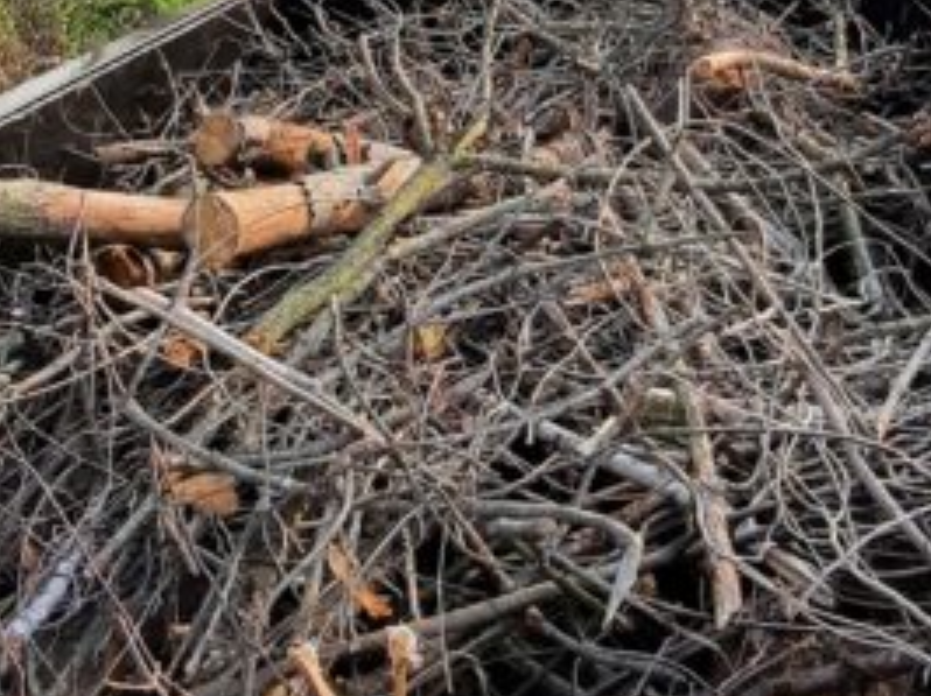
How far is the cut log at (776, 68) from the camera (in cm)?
322.3
